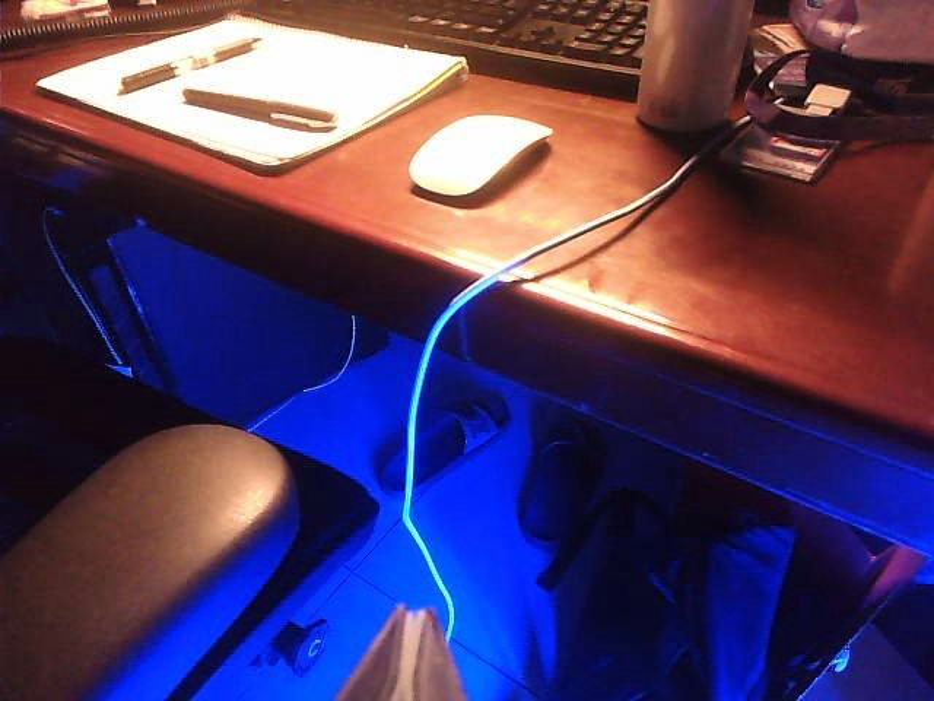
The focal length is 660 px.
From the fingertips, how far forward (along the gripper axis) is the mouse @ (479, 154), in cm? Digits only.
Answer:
36.0
